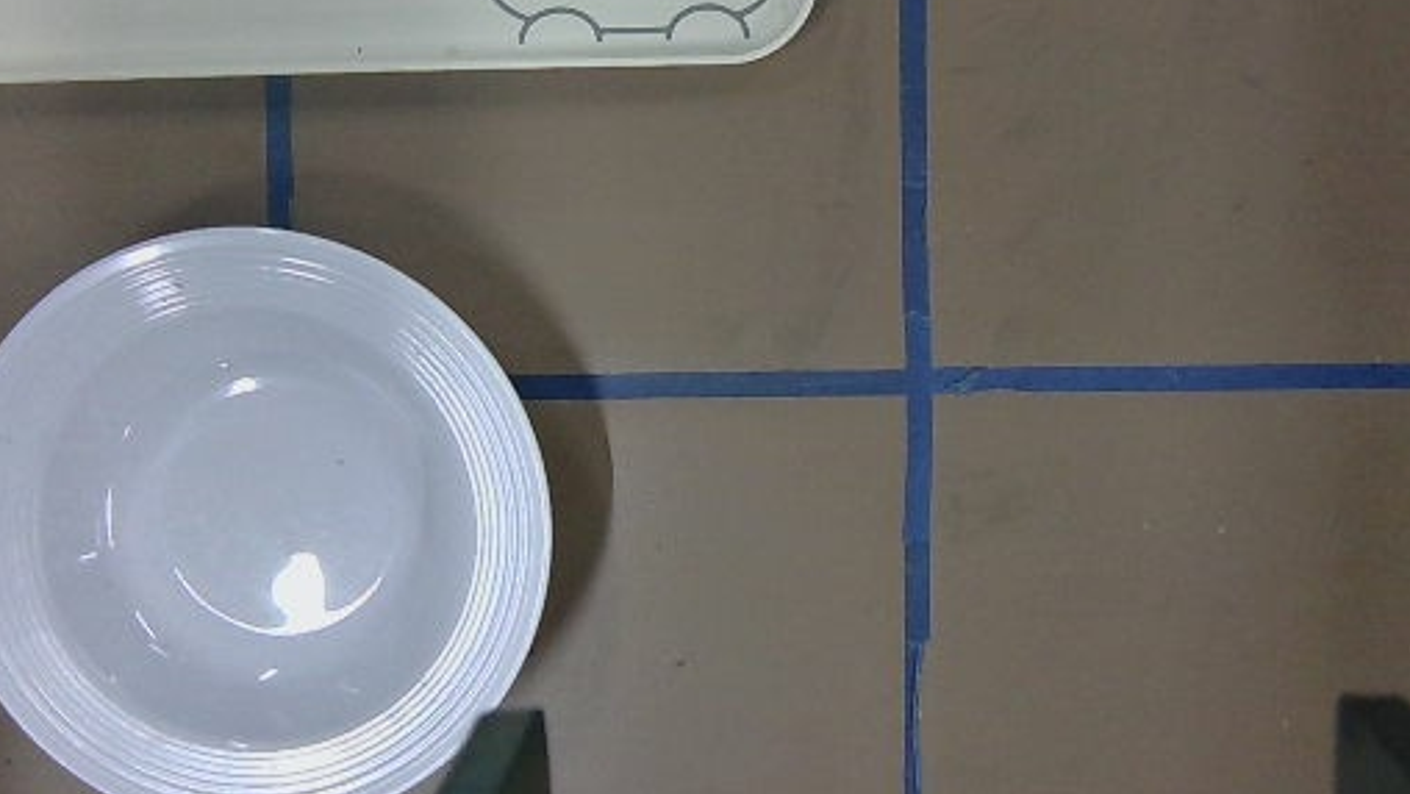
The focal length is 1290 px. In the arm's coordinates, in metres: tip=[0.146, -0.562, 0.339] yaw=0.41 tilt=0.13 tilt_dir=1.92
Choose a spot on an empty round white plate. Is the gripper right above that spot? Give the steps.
Empty round white plate: at (237, 528)
Spot straight below the gripper: (868, 433)
Error right in the image ~ -0.243 m
Error up in the image ~ -0.030 m
Image right, in the arm's axes = (cos(yaw), sin(yaw)) = (cos(0.41), sin(0.41)) = (0.917, 0.399)
Image up, in the arm's axes = (-sin(yaw), cos(yaw)) = (-0.399, 0.917)
Move = error right * image right + error up * image up = -0.243 * (0.917, 0.399) + (-0.030) * (-0.399, 0.917) = (-0.211, -0.124) m
Target = tip + move = (0.146, -0.562) + (-0.211, -0.124) = (-0.065, -0.686) m
Distance to move = sqrt((-0.211)**2 + (-0.124)**2) = 0.245 m
Lined up (within 0.02 m)? 0.245 >= 0.02, so no
